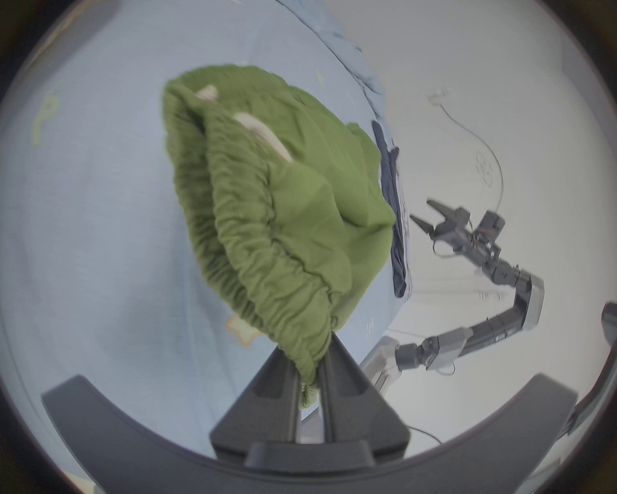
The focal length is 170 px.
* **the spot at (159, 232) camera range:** 3.1 inches
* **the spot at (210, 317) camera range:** 3.9 inches
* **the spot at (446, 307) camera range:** 27.4 inches
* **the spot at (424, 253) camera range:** 32.0 inches
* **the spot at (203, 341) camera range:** 3.6 inches
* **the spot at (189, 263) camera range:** 3.7 inches
